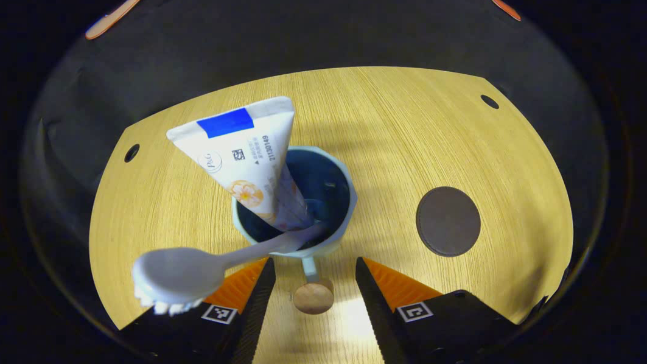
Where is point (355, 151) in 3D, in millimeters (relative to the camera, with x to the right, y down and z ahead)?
(47, -50, 279)

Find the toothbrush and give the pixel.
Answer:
(181, 271)

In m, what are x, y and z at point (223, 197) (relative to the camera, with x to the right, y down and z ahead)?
(-0.145, 0.027, 0.258)

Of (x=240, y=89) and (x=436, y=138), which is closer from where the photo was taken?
(x=436, y=138)

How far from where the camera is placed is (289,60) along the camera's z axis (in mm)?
368

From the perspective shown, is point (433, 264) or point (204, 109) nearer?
point (433, 264)

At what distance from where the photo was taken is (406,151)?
0.901ft

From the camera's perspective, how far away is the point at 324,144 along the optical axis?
0.29 metres

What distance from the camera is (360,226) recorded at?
0.730 ft

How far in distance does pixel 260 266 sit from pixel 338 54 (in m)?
0.49

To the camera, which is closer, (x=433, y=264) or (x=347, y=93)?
(x=433, y=264)

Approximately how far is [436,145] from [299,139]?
22.7 centimetres

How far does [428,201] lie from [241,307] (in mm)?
243

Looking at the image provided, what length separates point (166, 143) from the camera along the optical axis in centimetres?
33.3

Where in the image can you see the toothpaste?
[248, 156]

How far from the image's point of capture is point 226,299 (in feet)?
0.25

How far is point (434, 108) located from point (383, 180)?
24.2 cm

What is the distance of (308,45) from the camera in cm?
33.6

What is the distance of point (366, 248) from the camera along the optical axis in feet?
0.68

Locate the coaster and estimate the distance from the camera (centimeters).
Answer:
[448, 221], 21.5 centimeters
